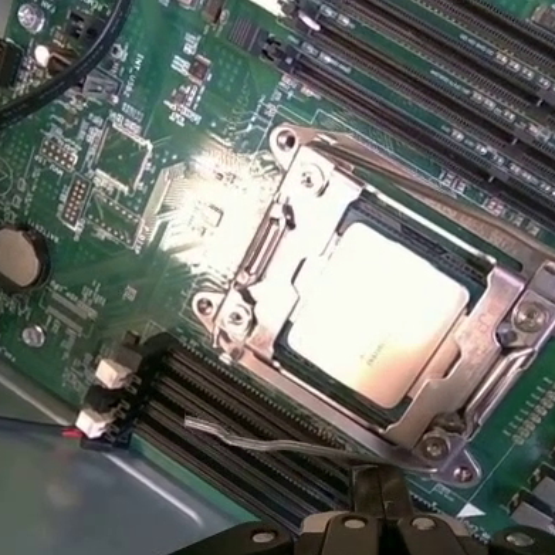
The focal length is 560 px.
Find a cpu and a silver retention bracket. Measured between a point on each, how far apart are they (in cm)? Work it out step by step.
Cpu: pixel (375, 314), depth ≈ 15.5 cm
Silver retention bracket: pixel (525, 311), depth ≈ 14.5 cm
Gap across the image ≈ 3.9 cm
Depth gap = 15.5 − 14.5 = 1.0 cm
Total distance = √(gap across the image² + depth gap²) = √(3.9² + 1.0²) = 4.0 cm
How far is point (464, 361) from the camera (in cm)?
15.2
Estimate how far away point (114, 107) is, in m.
0.167
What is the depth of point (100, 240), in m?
0.181
